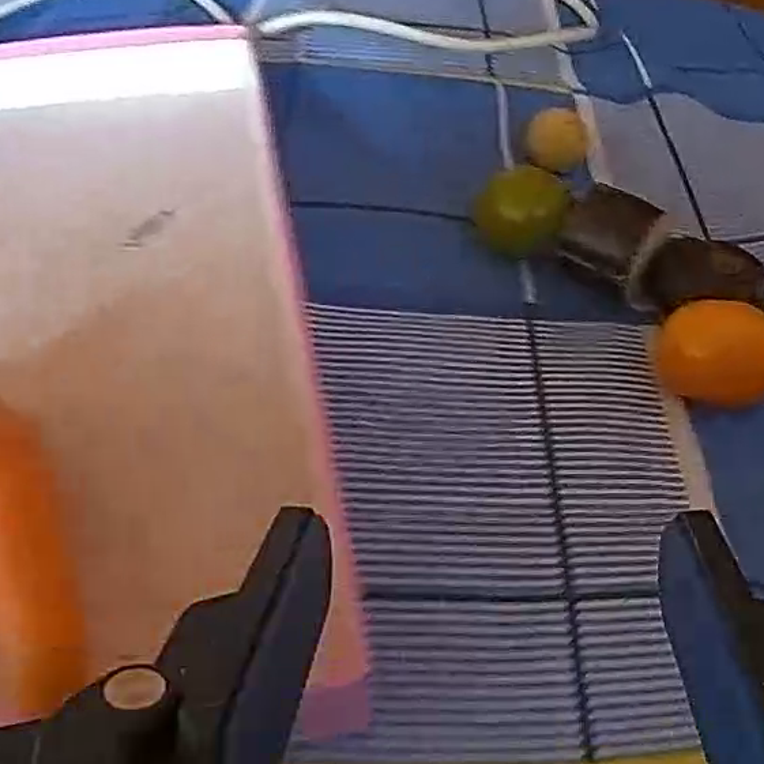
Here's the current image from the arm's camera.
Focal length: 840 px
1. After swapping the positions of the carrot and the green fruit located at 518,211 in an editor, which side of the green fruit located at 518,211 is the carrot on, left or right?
right
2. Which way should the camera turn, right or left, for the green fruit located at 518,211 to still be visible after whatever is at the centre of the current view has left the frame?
right
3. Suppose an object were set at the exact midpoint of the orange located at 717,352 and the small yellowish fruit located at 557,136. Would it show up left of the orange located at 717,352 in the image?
yes
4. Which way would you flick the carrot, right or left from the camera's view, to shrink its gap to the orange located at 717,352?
right
